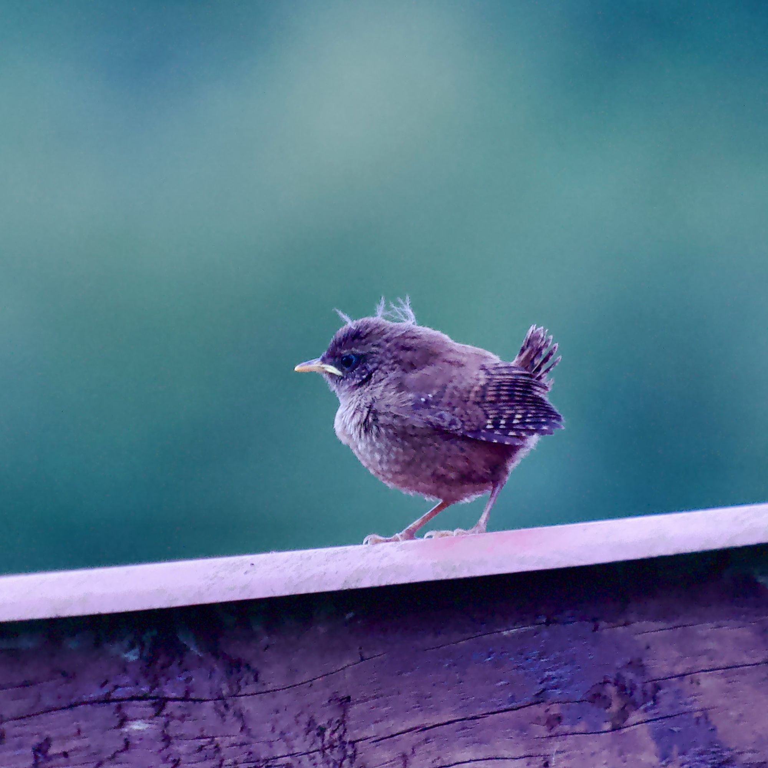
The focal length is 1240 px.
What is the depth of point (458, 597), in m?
0.252
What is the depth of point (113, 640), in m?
0.247
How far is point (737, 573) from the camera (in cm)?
25.0
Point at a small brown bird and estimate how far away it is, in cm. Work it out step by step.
Position in the image: (436, 408)
Edge pixels: (300, 364), (533, 444)
Size in pixels = √((533 - 300)² + (444 - 364)²) = 246 px
Actual size ≈ 7.6 cm
Depth = focal length · actual size / size in pixels = 1240 · 7.6 / 246 = 38.3 cm
